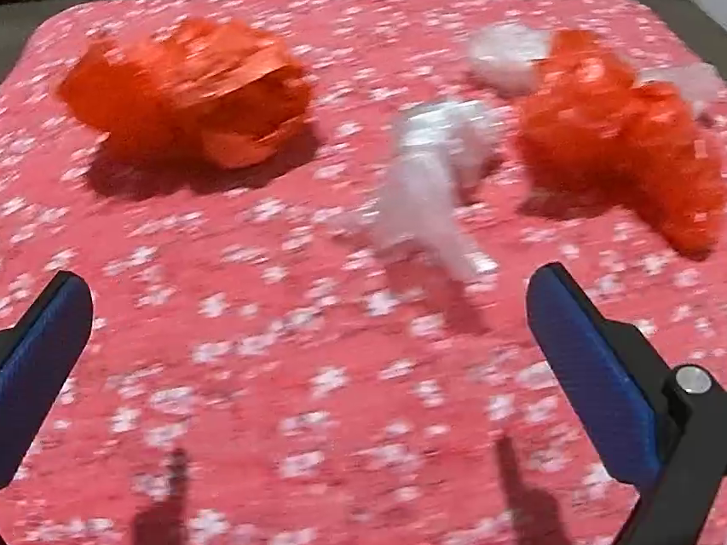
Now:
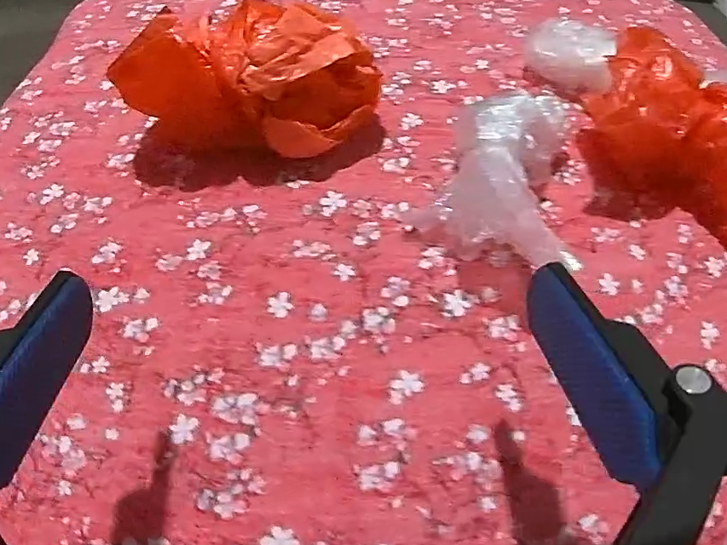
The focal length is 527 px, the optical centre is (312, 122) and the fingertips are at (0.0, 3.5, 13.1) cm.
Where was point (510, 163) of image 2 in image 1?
[433, 168]
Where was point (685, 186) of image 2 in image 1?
[625, 185]
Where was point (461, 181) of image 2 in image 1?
[388, 186]
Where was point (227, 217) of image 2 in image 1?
[169, 224]
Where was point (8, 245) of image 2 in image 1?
out of view
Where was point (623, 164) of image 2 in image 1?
[561, 164]
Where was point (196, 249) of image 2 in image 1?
[140, 255]
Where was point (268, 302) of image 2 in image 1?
[203, 303]
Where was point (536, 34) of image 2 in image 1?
[477, 39]
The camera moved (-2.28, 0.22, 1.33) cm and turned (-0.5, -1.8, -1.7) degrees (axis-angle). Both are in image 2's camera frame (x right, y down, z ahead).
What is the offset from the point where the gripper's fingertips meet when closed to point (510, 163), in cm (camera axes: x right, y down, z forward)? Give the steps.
In image 1: (433, 168)
Lens distortion: too large to triangulate
Depth by eye ≈ 20.5 cm
Right of the camera ≈ 8.2 cm
Down from the camera ≈ 1.7 cm
From the fingertips = (right, down, depth) - fingertips = (8.2, 1.7, 20.5) - (0.0, 3.5, 13.1) = (8.2, -1.8, 7.4) cm
Is that point where the fingertips would close? no
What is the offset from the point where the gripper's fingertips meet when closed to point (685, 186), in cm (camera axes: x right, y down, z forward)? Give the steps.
In image 1: (625, 185)
Lens distortion: too large to triangulate
Depth by eye ≈ 21.4 cm
Right of the camera ≈ 18.7 cm
Down from the camera ≈ 3.2 cm
From the fingertips = (right, down, depth) - fingertips = (18.7, 3.2, 21.4) - (0.0, 3.5, 13.1) = (18.7, -0.3, 8.3) cm
Is that point where the fingertips would close? no
